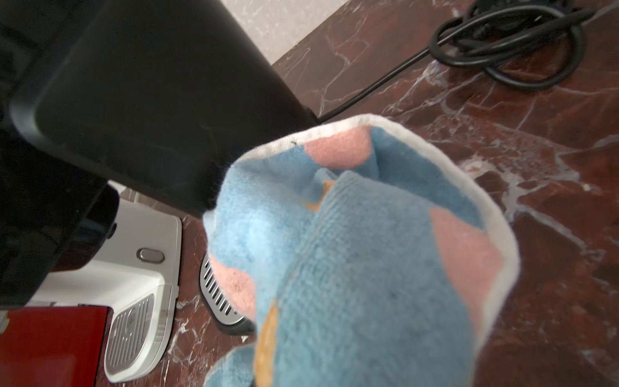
- What's the range from the camera to the surface at column 96, row 262? [inches] Tell me briefly.
- Approximately 9.5 in.
- The surface at column 499, row 167 is it farther from camera than the surface at column 104, row 280? (yes/no)
- no
- Less than 20 in from the camera: is that where the surface at column 319, row 85 is? (yes/no)
- yes
- Is it more than 10 in from the camera to the surface at column 489, row 374? (yes/no)
- no
- Camera-to-surface at column 117, row 282 range? [inches] Answer in a sentence.
- The camera is 10.9 in from the surface at column 117, row 282.
- i need the depth for the surface at column 427, row 18
[inches] Tell me briefly.
- About 9.5 in from the camera.
- what's the real distance the surface at column 489, row 374 to the surface at column 499, row 167
[inches] Answer in a sentence.
- It comes to 4.8 in.
